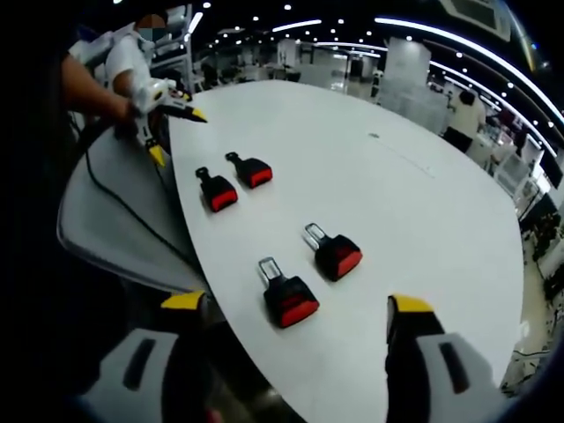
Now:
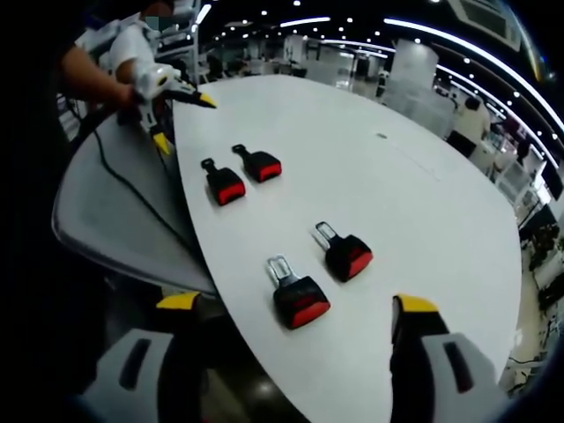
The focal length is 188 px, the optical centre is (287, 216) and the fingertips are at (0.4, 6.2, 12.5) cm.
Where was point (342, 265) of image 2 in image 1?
[331, 265]
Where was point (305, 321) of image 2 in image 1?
[295, 320]
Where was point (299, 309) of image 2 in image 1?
[287, 308]
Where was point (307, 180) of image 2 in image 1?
[298, 183]
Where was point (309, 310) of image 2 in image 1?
[298, 309]
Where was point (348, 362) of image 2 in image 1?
[341, 361]
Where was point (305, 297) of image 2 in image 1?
[293, 296]
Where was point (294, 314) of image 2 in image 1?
[283, 313]
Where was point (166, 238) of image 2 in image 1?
[161, 249]
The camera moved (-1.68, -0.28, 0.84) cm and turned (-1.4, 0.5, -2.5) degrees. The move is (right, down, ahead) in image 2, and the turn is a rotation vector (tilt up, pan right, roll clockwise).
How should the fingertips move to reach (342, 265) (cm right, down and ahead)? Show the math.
In image 1: (331, 265)
Lens distortion: too large to triangulate
Estimated depth ≈ 21.0 cm
Right of the camera ≈ 6.5 cm
Down from the camera ≈ 5.8 cm
Offset = (right, down, depth) − fingertips = (6.5, 5.8, 21.0) − (0.4, 6.2, 12.5) = (6.1, -0.4, 8.5) cm
Between the fingers? no
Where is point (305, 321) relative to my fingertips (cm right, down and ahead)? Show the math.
In image 1: (295, 320)
Lens distortion: too large to triangulate
Estimated depth ≈ 17.5 cm
Right of the camera ≈ 1.8 cm
Down from the camera ≈ 11.0 cm
Offset = (right, down, depth) − fingertips = (1.8, 11.0, 17.5) − (0.4, 6.2, 12.5) = (1.4, 4.8, 5.0) cm
Between the fingers? no
